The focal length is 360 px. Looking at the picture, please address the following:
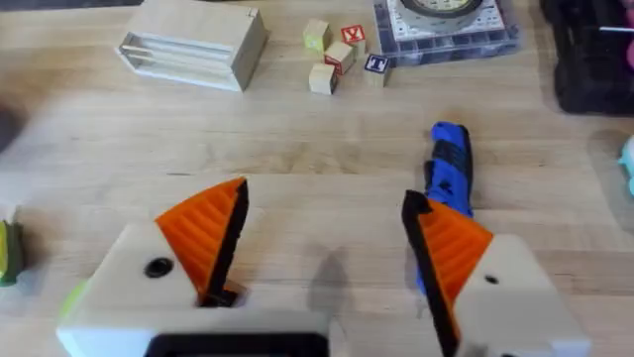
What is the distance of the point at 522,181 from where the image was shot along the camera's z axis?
0.432m

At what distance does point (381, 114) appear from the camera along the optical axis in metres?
0.488

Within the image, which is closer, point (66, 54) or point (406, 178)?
point (406, 178)

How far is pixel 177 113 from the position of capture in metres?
0.521

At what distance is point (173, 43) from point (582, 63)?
20.81 inches

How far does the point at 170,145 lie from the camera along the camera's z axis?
49.9 centimetres

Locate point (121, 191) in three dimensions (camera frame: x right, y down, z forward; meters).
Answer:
(-0.263, 0.024, 0.477)

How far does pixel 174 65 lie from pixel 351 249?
1.240 feet

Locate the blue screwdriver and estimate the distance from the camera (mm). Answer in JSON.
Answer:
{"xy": [451, 163], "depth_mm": 411}

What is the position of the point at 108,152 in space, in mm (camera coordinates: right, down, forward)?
(-297, -29, 505)

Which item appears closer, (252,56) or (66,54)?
(252,56)

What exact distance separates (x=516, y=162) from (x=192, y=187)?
0.407 metres

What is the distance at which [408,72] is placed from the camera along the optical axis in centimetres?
51.1

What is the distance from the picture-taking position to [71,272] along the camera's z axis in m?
0.439

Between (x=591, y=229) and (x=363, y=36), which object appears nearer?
(x=591, y=229)

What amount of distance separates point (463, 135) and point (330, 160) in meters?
0.163

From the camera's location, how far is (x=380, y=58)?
1.605 feet

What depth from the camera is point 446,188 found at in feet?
1.307
